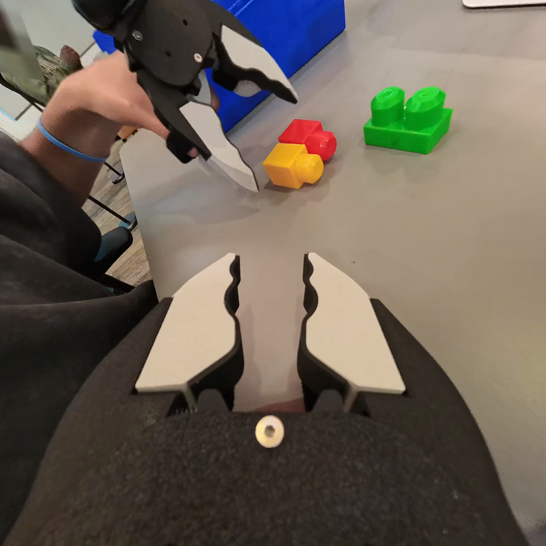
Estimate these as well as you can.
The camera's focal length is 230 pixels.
Q1. Work out how far the spot at pixel (236, 65) is from the camera's viewpoint. (Unit: centimeters) Tell me briefly.
A1. I'd say 20.8 cm.

Q2. Is the spot at pixel (235, 101) more distant from the camera than 18 cm?
A2. yes

Q3. Find the distance between the spot at pixel (236, 65) and the spot at pixel (109, 446). (Unit: centimeters) Tell me briefly.
A3. Somewhere around 27.5 cm.

Q4. What is the distance between the camera and the spot at pixel (256, 292) (centimeters)? Tell me briefly.
A4. About 21.7 cm.

Q5. Out of the spot at pixel (183, 126) and the spot at pixel (148, 361), which is closer in? Tell me briefly.
A5. Going with the spot at pixel (148, 361).

Q6. i need the depth for the spot at pixel (525, 94)
(Unit: centimeters) Tell me briefly.
A6. Maybe 18.7 cm.

Q7. Measure how far the spot at pixel (235, 101) and the spot at pixel (183, 126) are from each other. (Unit: centimeters) Tell me briefly.
A7. Looks like 22.5 cm.

